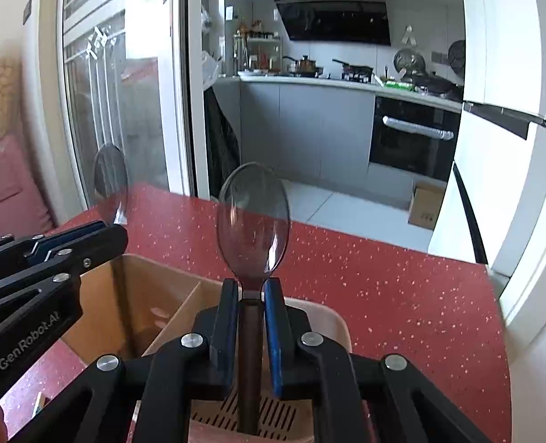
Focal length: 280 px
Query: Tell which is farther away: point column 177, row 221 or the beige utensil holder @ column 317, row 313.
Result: Point column 177, row 221
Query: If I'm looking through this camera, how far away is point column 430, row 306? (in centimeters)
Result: Around 29.9 cm
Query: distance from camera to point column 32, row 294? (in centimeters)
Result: Around 6.9 cm
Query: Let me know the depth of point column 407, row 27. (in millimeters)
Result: Around 1528 mm
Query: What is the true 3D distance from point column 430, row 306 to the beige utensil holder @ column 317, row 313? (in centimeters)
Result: Around 25.2 cm
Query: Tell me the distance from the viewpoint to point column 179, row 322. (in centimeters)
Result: Around 13.3 cm
